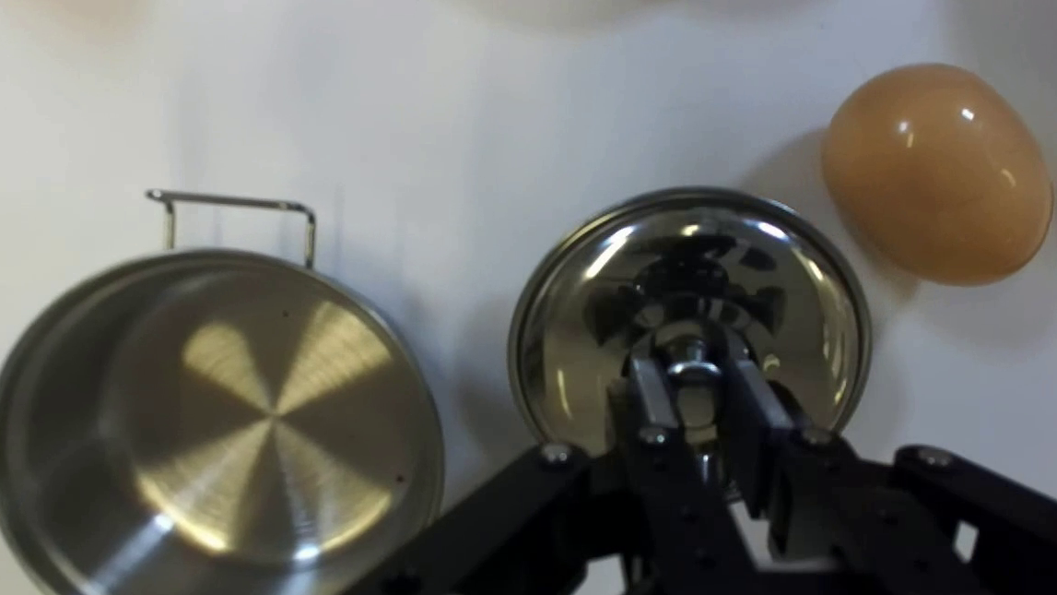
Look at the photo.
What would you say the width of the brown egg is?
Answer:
Approximately 5.9 centimetres.
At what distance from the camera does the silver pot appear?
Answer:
Approximately 15.4 centimetres.
